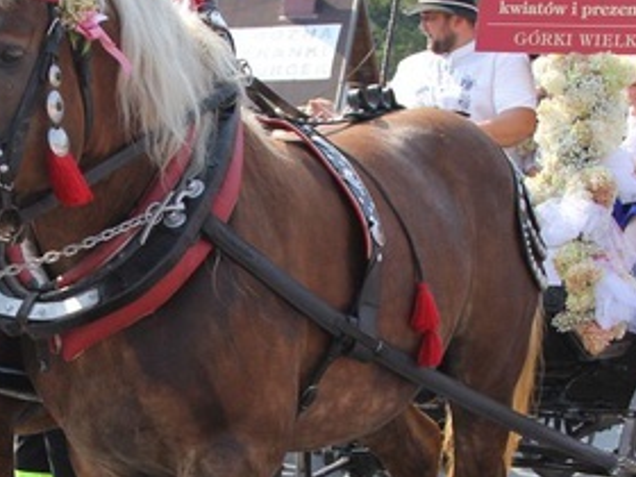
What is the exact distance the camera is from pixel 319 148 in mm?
4222

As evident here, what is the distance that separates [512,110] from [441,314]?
1842mm

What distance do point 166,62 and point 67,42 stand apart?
0.94 ft

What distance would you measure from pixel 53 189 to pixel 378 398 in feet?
4.57

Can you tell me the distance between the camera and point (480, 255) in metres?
4.99

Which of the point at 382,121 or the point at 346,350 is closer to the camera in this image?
the point at 346,350

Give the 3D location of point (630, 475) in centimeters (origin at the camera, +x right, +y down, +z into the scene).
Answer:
(114, 87, 552)

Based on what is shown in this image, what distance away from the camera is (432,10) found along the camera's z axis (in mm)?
6264

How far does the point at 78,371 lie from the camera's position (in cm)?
347

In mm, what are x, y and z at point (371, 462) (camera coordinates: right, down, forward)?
(221, 928, 6160)

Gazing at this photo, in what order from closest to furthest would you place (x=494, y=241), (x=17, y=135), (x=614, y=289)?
1. (x=17, y=135)
2. (x=494, y=241)
3. (x=614, y=289)

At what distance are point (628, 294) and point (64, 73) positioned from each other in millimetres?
3308

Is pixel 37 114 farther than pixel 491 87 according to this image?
No

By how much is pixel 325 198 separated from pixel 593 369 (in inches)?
106

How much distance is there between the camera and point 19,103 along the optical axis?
3159 millimetres

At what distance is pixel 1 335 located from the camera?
388 centimetres

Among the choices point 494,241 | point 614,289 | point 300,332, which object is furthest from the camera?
point 614,289

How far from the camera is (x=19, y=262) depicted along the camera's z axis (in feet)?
11.6

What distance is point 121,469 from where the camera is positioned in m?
3.65

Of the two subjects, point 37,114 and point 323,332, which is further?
point 323,332

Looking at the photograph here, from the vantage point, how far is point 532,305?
524cm

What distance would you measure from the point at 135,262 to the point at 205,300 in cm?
20

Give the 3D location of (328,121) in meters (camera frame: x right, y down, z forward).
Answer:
(0.03, -0.41, 5.28)
